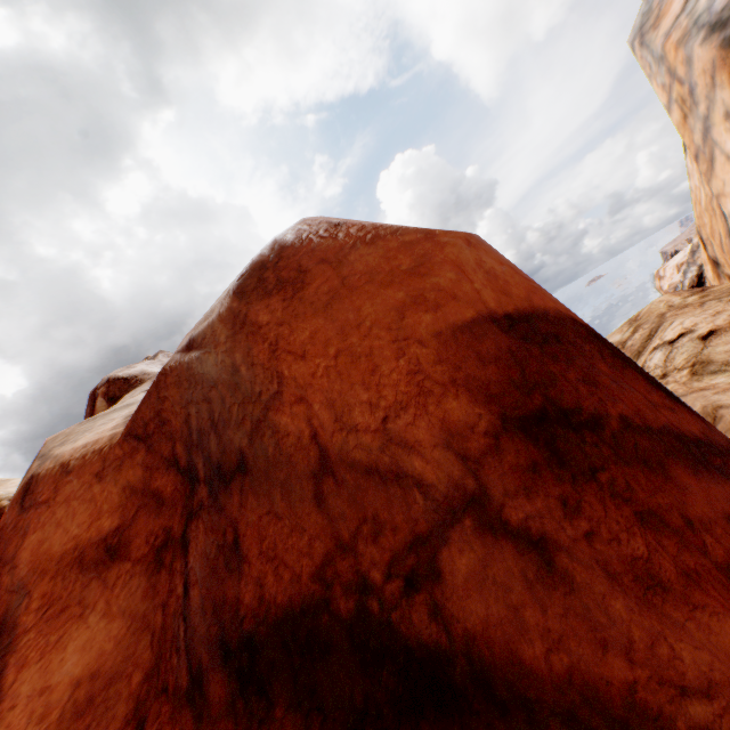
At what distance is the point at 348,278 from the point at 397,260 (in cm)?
30

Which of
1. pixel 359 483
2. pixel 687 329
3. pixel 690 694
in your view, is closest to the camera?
pixel 690 694

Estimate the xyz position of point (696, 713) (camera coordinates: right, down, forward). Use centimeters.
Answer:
(87, 91, 96)

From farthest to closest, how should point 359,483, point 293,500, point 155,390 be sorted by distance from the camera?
point 155,390 → point 293,500 → point 359,483

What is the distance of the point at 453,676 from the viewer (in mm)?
1344

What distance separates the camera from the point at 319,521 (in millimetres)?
1877

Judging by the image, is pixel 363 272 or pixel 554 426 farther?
pixel 363 272

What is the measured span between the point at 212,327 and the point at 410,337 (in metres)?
1.60

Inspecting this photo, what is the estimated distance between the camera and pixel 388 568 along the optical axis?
1598 millimetres

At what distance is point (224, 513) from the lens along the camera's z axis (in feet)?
7.66

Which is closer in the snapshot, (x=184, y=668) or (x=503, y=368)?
(x=503, y=368)

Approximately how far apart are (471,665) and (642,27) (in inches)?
483

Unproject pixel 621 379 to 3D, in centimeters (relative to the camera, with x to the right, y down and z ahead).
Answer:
(110, 6, 156)

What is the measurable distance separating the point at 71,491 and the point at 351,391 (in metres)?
3.94

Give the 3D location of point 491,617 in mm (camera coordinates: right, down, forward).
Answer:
(447, 896, 1295)

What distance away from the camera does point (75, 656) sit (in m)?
3.12

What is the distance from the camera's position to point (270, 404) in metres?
2.18

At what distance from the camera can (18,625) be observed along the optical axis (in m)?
3.35

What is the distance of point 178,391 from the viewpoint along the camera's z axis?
9.90 feet

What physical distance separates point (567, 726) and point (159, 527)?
10.9 feet

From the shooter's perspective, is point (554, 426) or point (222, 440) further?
point (222, 440)

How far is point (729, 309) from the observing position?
10.9 m

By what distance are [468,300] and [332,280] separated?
2.64 ft
